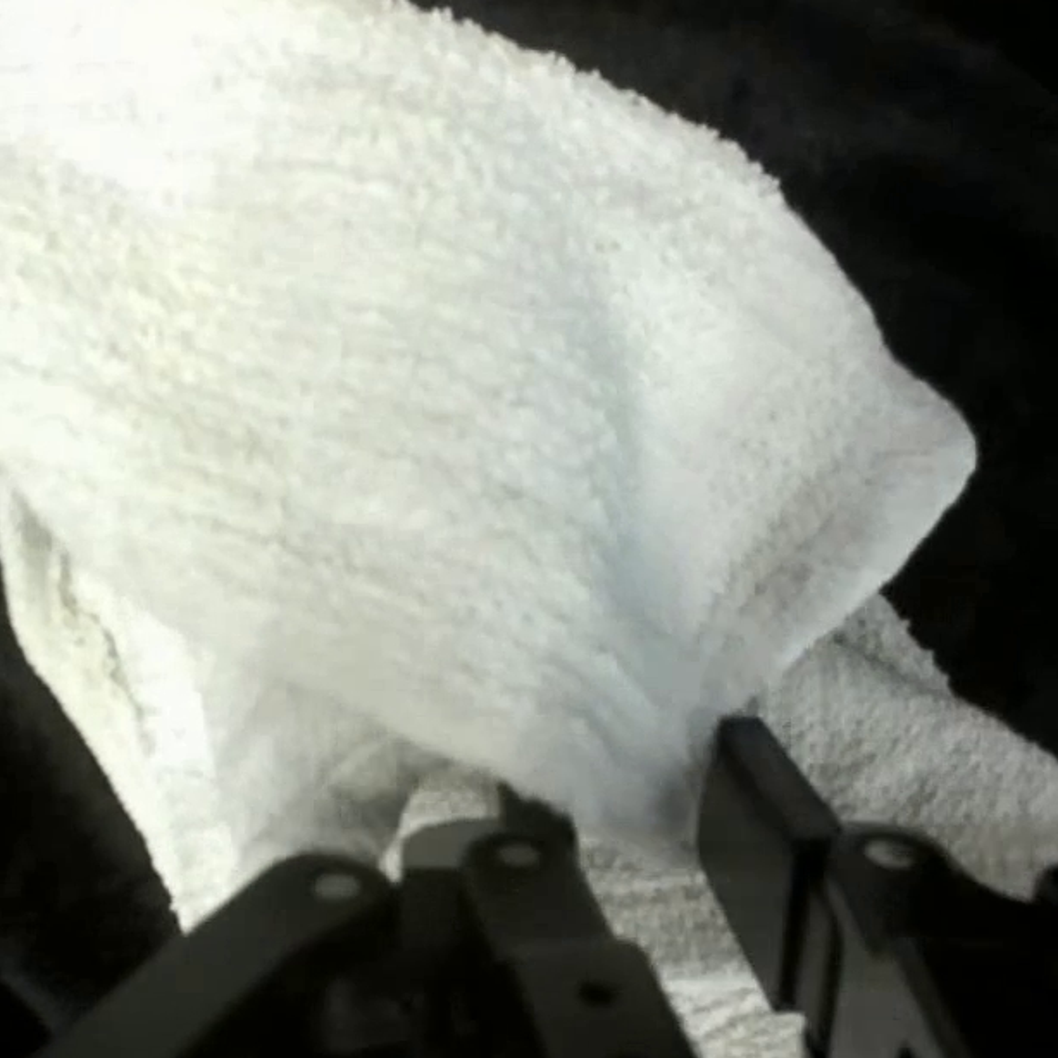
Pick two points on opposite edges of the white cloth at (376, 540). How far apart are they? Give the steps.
True size ≈ 12.4 cm
Opposite edges: (75, 721), (835, 267)
Apparent size = √((835 - 75)² + (721 - 267)²) = 885 px
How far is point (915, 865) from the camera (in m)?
0.125
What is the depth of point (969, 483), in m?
0.171
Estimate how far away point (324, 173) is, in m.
0.149
